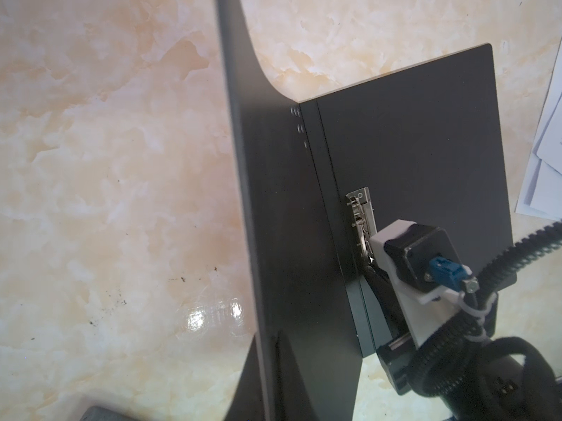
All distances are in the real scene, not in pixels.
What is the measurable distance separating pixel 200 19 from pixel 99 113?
122 mm

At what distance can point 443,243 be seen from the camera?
166 mm

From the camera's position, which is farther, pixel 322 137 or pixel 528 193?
pixel 528 193

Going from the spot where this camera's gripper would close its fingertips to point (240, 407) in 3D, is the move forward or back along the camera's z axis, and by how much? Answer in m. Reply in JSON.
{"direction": "back", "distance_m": 0.035}

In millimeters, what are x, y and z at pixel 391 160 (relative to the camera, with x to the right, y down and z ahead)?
(128, -54, 283)

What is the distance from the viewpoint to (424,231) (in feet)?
0.550

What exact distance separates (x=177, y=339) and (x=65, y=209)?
0.162 meters

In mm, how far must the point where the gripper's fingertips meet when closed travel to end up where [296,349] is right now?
19

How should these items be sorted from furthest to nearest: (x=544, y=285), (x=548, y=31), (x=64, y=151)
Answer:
1. (x=544, y=285)
2. (x=548, y=31)
3. (x=64, y=151)

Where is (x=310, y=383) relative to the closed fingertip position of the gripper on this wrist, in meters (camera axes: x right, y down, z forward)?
(0.020, 0.028, 0.022)

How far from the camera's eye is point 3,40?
179 millimetres

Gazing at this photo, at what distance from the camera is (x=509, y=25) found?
0.986 ft

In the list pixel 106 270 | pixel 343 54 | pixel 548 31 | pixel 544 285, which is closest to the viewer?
pixel 106 270

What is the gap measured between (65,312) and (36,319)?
0.025 meters

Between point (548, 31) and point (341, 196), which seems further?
point (548, 31)

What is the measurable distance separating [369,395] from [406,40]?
41.4 centimetres

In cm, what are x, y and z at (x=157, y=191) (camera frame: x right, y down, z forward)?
(-12.0, -1.7, 22.4)

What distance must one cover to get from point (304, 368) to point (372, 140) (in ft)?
0.770

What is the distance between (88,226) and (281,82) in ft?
0.746

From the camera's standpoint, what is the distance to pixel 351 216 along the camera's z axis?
0.279 metres

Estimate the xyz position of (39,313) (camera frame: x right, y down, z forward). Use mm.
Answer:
(-228, 91, 212)

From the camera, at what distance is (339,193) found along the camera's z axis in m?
0.273

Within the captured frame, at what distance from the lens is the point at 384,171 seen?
0.282 metres

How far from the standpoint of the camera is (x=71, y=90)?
7.68 inches

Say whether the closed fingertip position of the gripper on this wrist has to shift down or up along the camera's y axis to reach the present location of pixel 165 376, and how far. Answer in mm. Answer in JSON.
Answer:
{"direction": "down", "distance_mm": 118}

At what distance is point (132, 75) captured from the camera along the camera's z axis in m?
0.205
